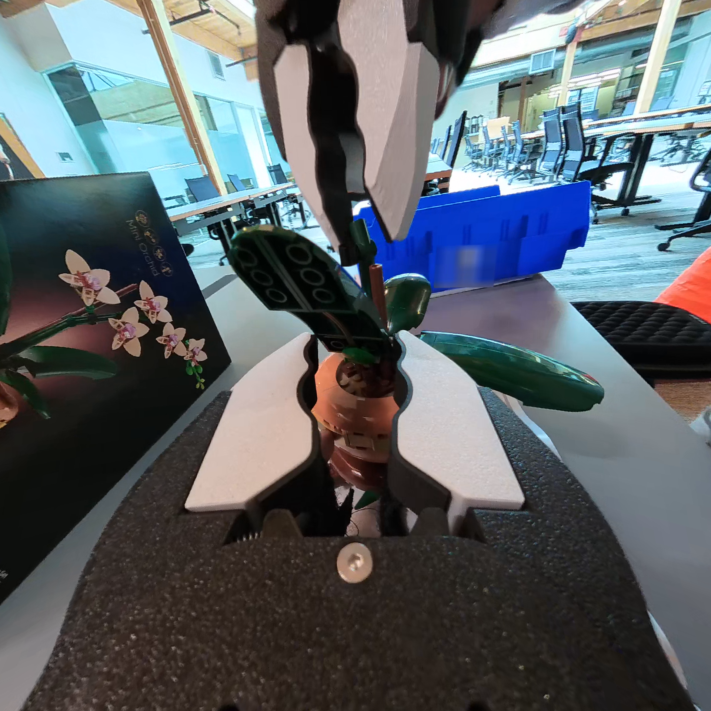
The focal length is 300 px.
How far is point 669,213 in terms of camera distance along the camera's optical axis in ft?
8.914

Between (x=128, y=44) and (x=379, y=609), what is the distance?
6516 millimetres

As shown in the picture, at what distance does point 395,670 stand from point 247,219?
4029mm

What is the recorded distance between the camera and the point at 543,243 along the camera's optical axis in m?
0.373

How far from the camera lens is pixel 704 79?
4282 millimetres

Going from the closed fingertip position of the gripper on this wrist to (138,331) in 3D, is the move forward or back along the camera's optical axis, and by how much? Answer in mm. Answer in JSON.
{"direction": "forward", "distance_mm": 88}

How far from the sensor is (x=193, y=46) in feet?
15.872

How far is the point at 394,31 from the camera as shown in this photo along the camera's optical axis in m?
0.092

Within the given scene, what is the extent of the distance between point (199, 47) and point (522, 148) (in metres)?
5.583

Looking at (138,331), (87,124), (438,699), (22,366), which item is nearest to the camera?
(438,699)

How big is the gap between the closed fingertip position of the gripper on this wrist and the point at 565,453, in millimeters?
151

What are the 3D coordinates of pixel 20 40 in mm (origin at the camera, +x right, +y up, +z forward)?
(-3871, 3644, 3452)

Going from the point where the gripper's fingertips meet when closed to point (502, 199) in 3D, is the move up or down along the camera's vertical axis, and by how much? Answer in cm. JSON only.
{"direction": "up", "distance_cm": 16.8}

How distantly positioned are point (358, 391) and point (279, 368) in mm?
55

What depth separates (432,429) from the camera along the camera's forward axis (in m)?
0.079

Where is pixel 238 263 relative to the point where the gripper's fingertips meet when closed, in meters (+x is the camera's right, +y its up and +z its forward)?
(-0.033, 0.017, -0.061)

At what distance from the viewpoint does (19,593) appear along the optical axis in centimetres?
16.3

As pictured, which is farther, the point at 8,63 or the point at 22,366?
the point at 8,63

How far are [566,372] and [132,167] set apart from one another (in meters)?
5.976

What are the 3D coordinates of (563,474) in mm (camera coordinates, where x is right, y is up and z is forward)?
(47, -27, 67)

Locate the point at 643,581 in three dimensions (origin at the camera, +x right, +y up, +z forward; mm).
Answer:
(123, -96, 127)

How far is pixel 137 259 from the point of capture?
232 mm

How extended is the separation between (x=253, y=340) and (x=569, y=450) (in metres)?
0.343

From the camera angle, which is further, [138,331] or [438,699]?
[138,331]

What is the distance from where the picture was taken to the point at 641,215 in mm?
2810

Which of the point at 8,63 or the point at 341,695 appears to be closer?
the point at 341,695

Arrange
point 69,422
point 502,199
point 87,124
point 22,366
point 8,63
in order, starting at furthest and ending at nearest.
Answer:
1. point 87,124
2. point 8,63
3. point 502,199
4. point 69,422
5. point 22,366
